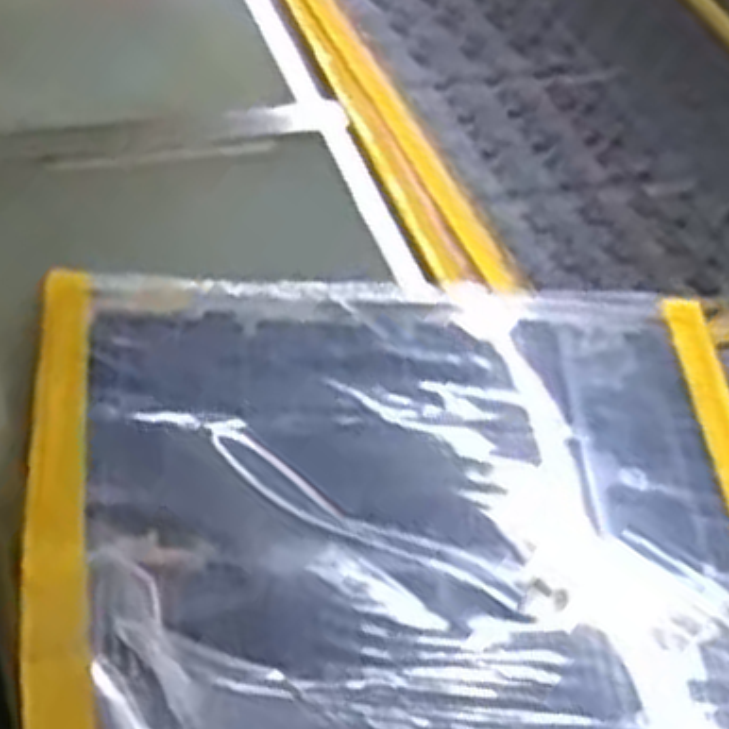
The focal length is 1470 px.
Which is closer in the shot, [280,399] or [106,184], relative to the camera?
[280,399]

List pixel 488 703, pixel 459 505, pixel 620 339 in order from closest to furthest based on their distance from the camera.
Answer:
pixel 488 703, pixel 459 505, pixel 620 339

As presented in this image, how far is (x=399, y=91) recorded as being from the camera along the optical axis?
118.3cm

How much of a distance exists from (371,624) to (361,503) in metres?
0.09

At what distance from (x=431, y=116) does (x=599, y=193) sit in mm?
146

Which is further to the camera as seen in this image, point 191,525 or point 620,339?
point 620,339

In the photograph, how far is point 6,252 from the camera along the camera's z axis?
1.02 meters

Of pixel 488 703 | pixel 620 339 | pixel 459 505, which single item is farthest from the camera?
pixel 620 339

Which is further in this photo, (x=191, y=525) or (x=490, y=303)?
(x=490, y=303)

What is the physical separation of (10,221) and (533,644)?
1.575ft

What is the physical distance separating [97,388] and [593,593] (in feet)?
1.06

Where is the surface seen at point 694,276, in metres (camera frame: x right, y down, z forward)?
(0.235, -0.061, 1.083)

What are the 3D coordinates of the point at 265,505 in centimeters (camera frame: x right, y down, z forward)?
(-5.8, 8.3, 85.6)

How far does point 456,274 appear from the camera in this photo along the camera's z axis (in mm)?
1050

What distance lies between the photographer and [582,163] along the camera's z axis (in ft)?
3.78

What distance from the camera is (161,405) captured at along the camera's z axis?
0.90 meters

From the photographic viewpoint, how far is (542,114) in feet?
3.92

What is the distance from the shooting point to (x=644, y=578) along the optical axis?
0.87 m

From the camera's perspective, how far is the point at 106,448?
86.6 centimetres

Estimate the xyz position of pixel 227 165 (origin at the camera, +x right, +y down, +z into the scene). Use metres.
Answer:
(-0.103, -0.148, 1.103)

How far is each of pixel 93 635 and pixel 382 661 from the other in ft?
0.52

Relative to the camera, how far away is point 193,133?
1124 millimetres

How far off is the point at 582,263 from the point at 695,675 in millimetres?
353
